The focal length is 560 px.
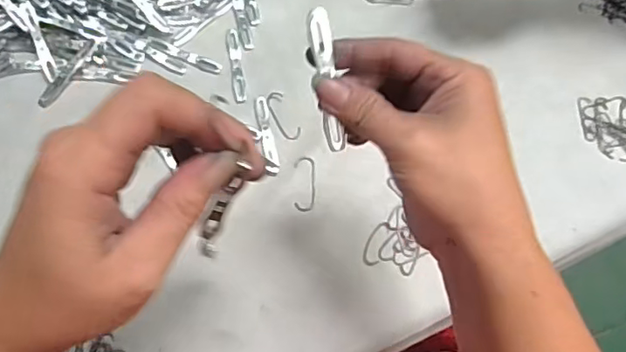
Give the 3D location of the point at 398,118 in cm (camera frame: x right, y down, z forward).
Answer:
(3.9, -2.6, 25.5)

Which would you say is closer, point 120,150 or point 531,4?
point 120,150

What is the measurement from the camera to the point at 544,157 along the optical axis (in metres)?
0.483

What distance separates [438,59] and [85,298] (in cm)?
18.4

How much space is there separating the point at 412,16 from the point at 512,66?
100mm

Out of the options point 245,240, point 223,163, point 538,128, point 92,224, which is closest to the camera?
point 92,224

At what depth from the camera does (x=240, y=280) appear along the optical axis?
418 millimetres

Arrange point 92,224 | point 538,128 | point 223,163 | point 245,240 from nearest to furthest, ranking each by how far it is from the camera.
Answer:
point 92,224 < point 223,163 < point 245,240 < point 538,128

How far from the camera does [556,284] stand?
254 mm

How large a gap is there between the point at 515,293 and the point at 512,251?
0.79 inches

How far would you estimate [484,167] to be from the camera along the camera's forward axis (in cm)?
24.6

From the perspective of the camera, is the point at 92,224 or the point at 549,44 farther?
the point at 549,44

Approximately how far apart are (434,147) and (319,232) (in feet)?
0.681

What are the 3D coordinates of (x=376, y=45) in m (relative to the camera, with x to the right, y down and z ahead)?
(0.030, -0.063, 0.270)

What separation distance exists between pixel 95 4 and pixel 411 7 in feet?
0.917

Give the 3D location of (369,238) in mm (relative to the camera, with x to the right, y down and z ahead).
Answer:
(44, 49, 438)

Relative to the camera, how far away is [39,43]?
0.448 m

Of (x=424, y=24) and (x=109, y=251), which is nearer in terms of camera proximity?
(x=109, y=251)

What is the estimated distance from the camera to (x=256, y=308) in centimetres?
41.2

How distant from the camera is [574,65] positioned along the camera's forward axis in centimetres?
51.5

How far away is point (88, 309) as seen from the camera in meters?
0.185

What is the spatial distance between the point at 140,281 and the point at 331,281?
247 mm

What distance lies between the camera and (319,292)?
42.1 cm
